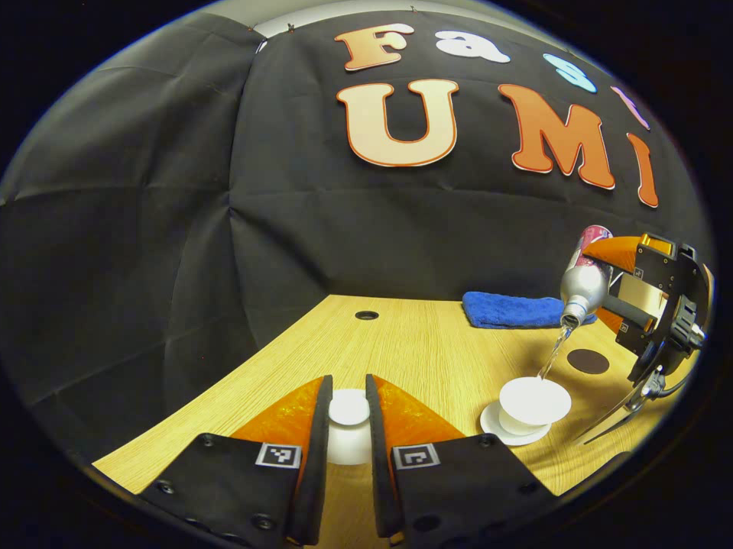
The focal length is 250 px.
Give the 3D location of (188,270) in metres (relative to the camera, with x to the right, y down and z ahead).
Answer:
(-0.401, -0.012, 0.455)

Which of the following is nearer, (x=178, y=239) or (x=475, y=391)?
(x=475, y=391)

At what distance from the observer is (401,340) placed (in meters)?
0.473

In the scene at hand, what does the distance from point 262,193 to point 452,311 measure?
0.635 meters

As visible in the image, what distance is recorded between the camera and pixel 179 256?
1.399ft

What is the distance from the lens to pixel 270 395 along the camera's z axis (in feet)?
0.841

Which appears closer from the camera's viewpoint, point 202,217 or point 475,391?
point 475,391

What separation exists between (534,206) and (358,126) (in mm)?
520

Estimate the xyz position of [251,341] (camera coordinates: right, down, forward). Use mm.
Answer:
(-368, 247, 714)

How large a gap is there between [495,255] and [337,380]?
0.523 m

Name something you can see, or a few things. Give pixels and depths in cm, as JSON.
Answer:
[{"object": "lid", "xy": [349, 414], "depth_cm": 10.0}]

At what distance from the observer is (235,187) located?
0.595 m

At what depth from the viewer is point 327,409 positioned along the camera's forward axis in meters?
0.101

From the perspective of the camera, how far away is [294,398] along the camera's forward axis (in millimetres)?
106

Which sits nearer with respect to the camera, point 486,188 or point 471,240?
point 486,188

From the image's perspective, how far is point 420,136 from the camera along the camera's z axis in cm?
53.6

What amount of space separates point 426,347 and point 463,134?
0.579m

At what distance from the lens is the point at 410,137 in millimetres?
542
